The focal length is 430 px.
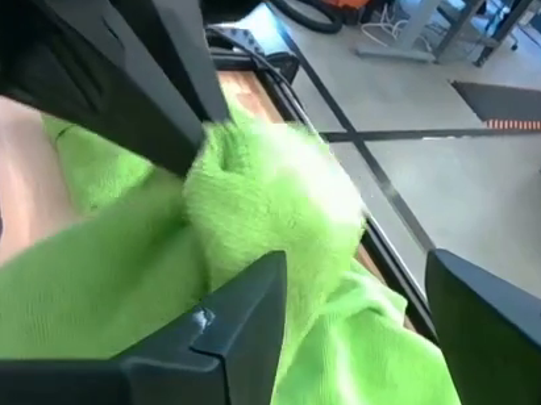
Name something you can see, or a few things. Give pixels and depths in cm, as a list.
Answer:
- green cloth [263,216]: 11.8 cm

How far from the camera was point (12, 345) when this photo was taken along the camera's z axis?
0.16 meters

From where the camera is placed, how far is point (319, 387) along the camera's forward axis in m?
0.33

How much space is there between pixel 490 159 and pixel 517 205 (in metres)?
0.35

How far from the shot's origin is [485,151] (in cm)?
247.0

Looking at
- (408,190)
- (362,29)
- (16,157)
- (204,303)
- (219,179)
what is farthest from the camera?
(362,29)

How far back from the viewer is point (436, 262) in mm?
96

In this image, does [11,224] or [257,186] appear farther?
[11,224]

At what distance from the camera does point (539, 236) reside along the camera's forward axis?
2.09 metres

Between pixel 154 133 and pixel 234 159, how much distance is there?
2.3 centimetres

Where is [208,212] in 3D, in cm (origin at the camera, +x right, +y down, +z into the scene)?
(-1.6, 0.3, 11.9)

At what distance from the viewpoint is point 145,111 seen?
11.8cm

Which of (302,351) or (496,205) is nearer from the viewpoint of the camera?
(302,351)

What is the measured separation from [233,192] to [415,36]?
2990 mm

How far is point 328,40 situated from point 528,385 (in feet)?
9.45

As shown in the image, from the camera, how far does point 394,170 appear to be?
204.9cm

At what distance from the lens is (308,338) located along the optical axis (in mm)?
364

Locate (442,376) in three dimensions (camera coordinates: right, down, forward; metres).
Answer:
(0.157, 0.160, 0.374)
